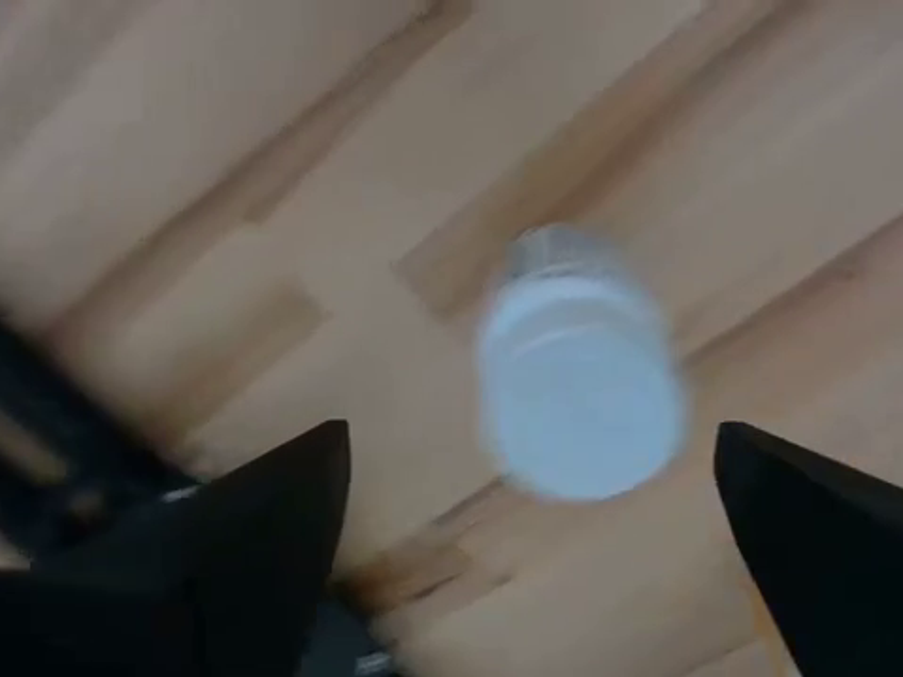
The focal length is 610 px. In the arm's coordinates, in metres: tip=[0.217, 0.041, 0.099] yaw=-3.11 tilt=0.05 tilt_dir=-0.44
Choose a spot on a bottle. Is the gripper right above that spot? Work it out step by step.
Bottle: at (581, 364)
Spot straight below the gripper: (538, 398)
Offset right in the picture ≈ 0.009 m
Offset up in the picture ≈ 0.008 m
Picture right, in the arm's axes = (cos(yaw), sin(yaw)) = (cos(-3.11), sin(-3.11)) = (-1.000, -0.032)
Picture up, in the arm's axes = (-sin(yaw), cos(yaw)) = (0.032, -1.000)
Move = offset right × picture right + offset up × picture up = 0.009 × (-1.000, -0.032) + 0.008 × (0.032, -1.000) = (-0.009, -0.008) m
Target = tip + move = (0.217, 0.041) + (-0.009, -0.008) = (0.208, 0.033) m
Distance to move = √((-0.009)² + (-0.008)²) = 0.012 m
Lined up (within 0.02 m)? 0.012 < 0.02, so yes
